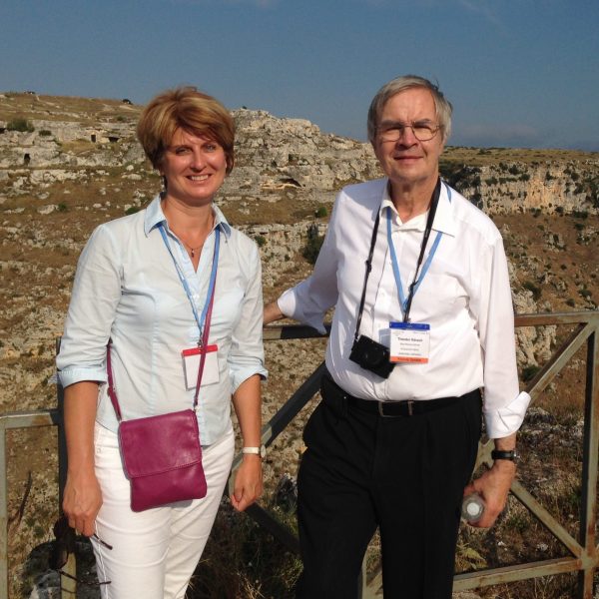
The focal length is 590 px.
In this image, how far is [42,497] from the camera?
39.0 ft

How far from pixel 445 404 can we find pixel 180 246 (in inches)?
38.7

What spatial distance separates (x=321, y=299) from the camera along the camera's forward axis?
2.40 meters

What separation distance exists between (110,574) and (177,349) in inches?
26.7

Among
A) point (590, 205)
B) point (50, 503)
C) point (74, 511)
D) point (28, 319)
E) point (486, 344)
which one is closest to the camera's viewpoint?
point (74, 511)

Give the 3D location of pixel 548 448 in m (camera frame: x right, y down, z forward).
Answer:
(2.14, 1.28, 5.07)

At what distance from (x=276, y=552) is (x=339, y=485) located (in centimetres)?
119

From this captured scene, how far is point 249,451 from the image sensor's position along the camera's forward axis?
2.04 metres

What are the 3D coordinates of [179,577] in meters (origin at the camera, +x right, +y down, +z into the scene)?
(-0.39, 0.91, 1.93)

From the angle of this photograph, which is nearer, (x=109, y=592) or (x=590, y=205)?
(x=109, y=592)

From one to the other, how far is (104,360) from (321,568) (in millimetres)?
968

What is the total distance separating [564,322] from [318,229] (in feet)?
82.1

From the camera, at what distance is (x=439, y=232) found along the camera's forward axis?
1.93 m

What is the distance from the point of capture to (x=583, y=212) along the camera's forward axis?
169ft

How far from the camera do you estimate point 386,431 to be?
1.88m

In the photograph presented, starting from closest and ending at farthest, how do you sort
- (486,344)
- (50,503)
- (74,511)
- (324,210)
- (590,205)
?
(74,511), (486,344), (50,503), (324,210), (590,205)

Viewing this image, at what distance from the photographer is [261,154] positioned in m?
36.3

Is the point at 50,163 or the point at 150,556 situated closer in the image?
the point at 150,556

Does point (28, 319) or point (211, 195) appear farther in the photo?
point (28, 319)

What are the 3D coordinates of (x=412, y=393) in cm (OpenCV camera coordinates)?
(36, 30, 188)

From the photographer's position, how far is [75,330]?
1.66m

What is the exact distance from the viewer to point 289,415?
248 centimetres

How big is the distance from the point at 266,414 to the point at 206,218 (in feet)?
50.6
